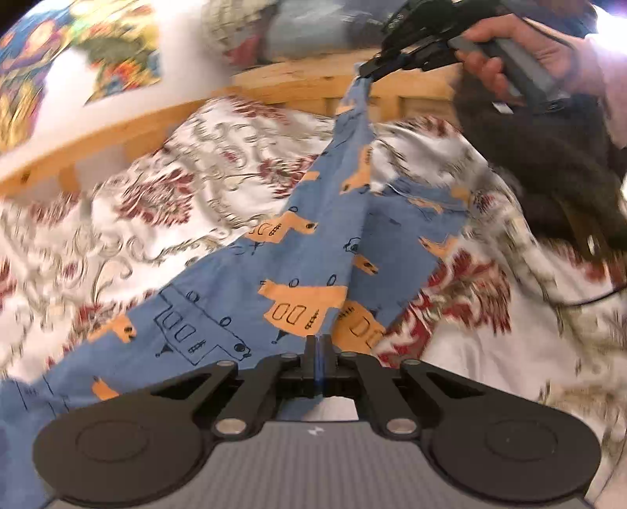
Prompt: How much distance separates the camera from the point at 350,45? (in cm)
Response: 49.9 cm

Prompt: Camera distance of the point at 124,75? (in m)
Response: 0.511 m

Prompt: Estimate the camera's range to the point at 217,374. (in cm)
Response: 8.4 cm

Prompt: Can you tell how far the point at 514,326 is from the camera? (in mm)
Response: 193 mm

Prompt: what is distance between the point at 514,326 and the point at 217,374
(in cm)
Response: 22.0 cm

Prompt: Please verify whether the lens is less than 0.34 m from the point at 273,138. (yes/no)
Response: No

